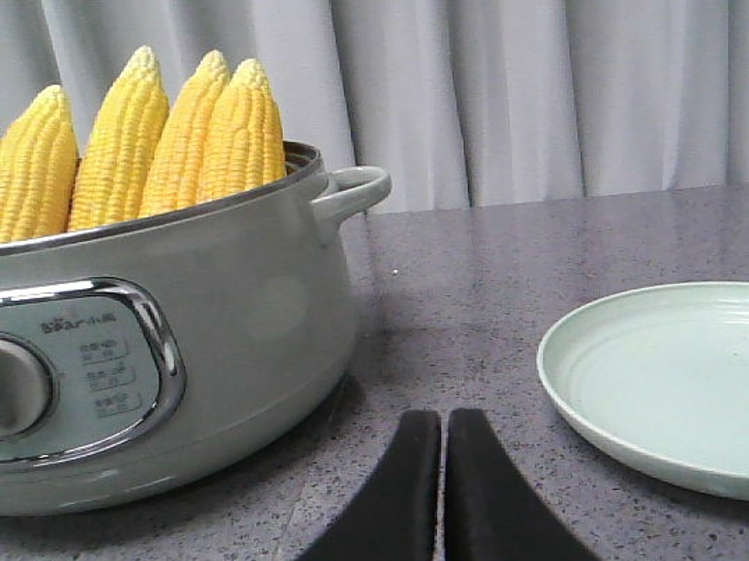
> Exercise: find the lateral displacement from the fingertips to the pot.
left: 4 inches
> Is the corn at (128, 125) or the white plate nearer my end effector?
the white plate
